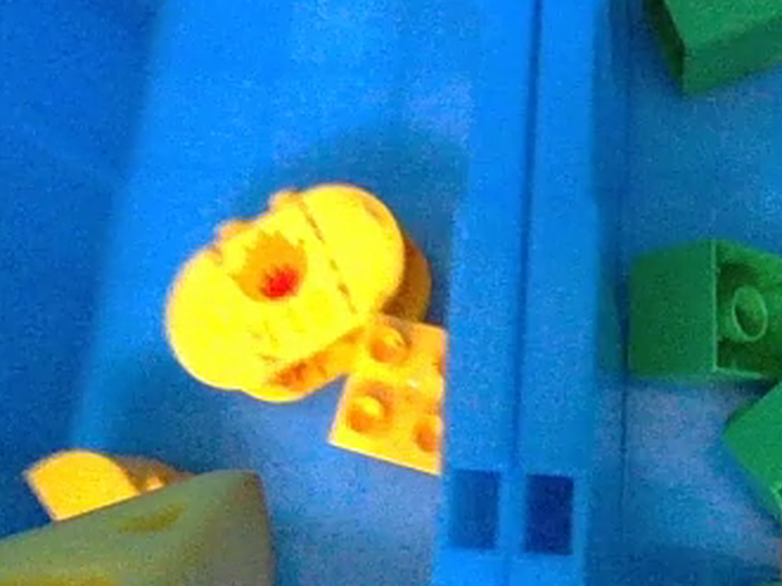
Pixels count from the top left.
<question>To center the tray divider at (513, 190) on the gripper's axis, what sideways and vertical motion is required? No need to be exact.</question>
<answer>Left by 1 mm, up by 4 mm.</answer>
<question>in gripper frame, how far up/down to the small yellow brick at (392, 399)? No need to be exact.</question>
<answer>Down by 67 mm.</answer>
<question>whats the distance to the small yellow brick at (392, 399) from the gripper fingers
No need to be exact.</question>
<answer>About 122 mm.</answer>
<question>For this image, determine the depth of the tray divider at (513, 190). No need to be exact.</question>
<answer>About 149 mm.</answer>
